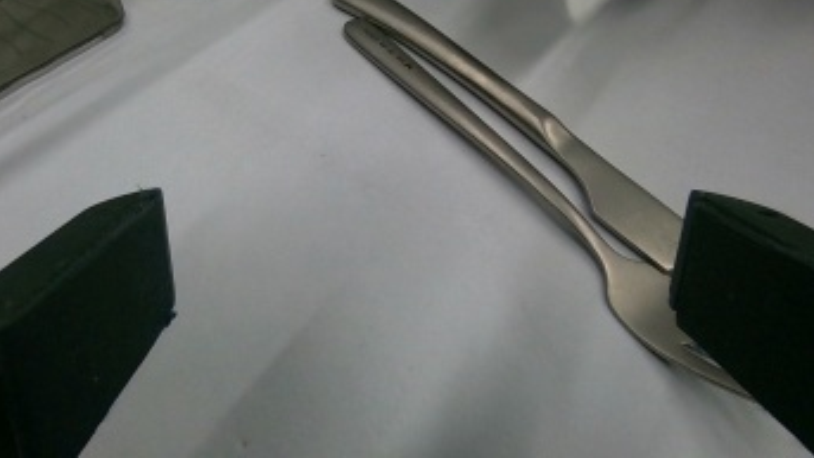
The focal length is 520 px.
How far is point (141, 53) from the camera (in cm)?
18.8
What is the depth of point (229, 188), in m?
0.152
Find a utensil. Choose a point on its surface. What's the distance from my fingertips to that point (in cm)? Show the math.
Where the fingertips would meet: pixel (421, 202), depth ≈ 11.2 cm
Utensil: pixel (634, 283), depth ≈ 14.0 cm
Forward = object depth − fingertip depth = 14.0 − 11.2 = 2.8 cm
Right of the fingertips ≈ 6.1 cm
Down from the fingertips ≈ 2.4 cm
Distance = √(forward² + right² + down²) = √(2.8² + 6.1² + 2.4²) = 7.1 cm
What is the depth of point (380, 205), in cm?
15.2
